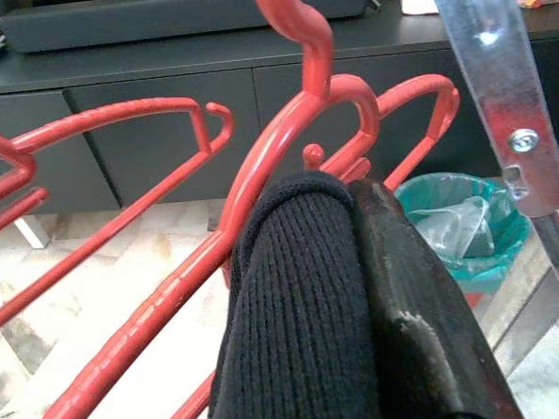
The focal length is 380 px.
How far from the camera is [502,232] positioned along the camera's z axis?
0.73 metres

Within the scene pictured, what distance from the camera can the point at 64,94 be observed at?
70.8cm

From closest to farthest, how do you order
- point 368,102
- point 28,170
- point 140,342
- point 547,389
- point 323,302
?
point 323,302
point 140,342
point 368,102
point 28,170
point 547,389

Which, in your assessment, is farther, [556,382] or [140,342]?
[556,382]

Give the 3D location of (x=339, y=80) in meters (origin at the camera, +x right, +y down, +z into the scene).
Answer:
(0.015, -0.033, 0.097)

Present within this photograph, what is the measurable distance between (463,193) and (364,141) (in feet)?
2.44

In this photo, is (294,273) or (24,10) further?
(24,10)

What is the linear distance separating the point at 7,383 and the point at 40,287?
2.885 feet

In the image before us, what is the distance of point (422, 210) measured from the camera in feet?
2.53

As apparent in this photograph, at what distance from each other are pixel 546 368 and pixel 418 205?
0.40m

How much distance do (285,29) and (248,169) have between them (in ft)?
0.10

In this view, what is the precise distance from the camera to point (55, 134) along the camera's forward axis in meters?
0.17

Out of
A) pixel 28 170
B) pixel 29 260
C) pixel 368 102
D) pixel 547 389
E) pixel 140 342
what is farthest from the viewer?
pixel 29 260

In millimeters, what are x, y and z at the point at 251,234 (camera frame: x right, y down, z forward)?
(-5, 5, 72)

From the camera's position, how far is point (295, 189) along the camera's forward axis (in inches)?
2.82

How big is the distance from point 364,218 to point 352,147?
0.06m

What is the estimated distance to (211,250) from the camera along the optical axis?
3.50 inches

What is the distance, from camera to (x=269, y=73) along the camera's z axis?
0.68 metres

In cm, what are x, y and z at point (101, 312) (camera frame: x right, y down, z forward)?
(-44.3, 25.7, 94.2)

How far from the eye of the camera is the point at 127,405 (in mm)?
777

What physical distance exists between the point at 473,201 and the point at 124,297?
0.85m

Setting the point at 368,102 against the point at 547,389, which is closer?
the point at 368,102

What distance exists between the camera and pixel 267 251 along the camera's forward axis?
0.214 ft
